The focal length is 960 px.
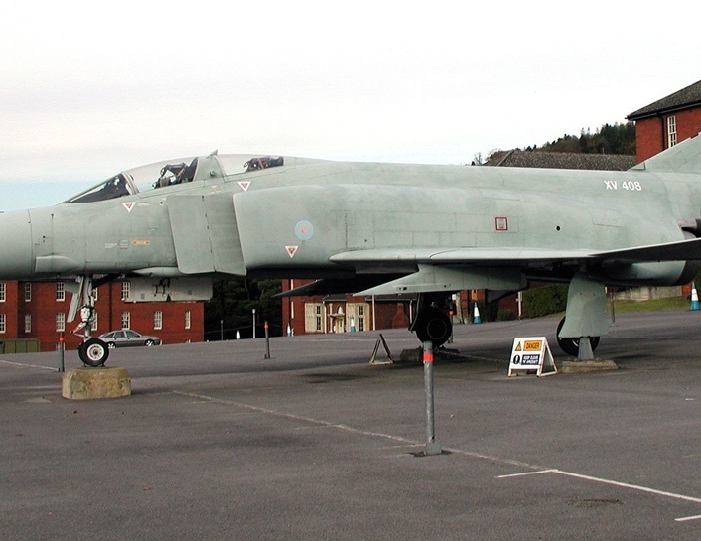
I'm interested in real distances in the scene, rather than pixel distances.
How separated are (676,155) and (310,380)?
9770 mm

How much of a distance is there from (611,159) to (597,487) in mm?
72383

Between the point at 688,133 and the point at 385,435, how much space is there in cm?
4891

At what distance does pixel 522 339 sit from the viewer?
15.8 meters

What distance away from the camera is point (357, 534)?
5652mm

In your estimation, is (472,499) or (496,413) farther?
(496,413)

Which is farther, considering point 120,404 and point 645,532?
point 120,404

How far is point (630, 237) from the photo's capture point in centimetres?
1786

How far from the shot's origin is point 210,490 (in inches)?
281

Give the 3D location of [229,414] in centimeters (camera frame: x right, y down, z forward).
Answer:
(-146, 174, 1183)

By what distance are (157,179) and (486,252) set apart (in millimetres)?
5616

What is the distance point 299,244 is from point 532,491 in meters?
9.60

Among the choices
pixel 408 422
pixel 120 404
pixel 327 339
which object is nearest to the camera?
pixel 408 422

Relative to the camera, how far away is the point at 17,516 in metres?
6.50

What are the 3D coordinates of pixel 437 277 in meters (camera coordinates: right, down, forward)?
(1.44, 0.12, 15.91)

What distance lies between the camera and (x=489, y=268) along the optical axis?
16.3 metres

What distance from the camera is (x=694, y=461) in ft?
24.5

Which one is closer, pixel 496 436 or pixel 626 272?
pixel 496 436

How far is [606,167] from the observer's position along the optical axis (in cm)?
7269

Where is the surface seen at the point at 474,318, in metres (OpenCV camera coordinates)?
(5.76, 2.22, 44.67)

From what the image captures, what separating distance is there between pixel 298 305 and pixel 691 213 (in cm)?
6151

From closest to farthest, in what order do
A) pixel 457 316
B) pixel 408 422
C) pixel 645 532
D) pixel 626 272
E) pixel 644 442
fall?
1. pixel 645 532
2. pixel 644 442
3. pixel 408 422
4. pixel 626 272
5. pixel 457 316

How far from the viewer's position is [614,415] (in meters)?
10.2
